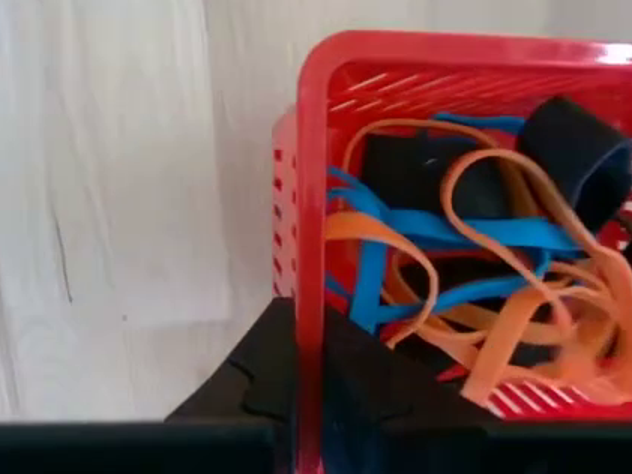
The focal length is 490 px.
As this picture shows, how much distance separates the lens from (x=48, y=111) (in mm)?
179

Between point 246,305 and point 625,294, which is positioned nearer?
point 625,294

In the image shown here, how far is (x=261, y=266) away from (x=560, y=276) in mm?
111

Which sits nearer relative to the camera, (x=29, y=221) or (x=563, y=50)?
(x=563, y=50)

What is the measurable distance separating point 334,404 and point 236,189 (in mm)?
134

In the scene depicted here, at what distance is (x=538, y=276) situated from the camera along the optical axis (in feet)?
0.441

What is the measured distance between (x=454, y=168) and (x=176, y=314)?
0.129 metres

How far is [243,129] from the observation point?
0.196m

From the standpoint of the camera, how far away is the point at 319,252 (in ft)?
0.272

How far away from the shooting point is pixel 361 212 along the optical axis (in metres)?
0.129

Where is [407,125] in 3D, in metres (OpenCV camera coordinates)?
(0.025, -0.032, 0.142)

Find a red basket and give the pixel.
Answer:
(500, 74)

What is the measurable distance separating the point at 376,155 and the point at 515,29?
0.110m

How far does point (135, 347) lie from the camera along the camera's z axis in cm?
20.2

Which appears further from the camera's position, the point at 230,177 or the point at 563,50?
the point at 230,177

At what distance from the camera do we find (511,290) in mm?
137

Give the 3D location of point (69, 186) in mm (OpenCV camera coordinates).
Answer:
(-99, -20, 185)

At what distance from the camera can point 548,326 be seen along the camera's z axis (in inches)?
5.52
